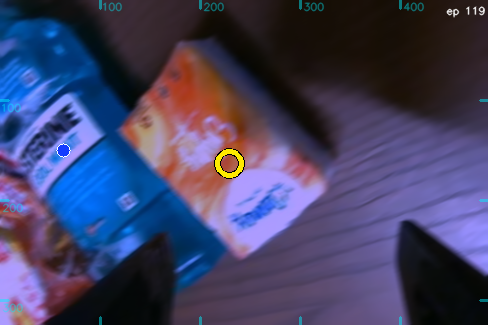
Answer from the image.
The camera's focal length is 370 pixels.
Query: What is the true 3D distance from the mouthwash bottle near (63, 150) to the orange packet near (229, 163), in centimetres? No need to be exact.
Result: 7
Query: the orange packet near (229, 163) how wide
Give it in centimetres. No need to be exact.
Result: 7
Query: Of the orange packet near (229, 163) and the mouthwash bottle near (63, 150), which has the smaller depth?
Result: orange packet
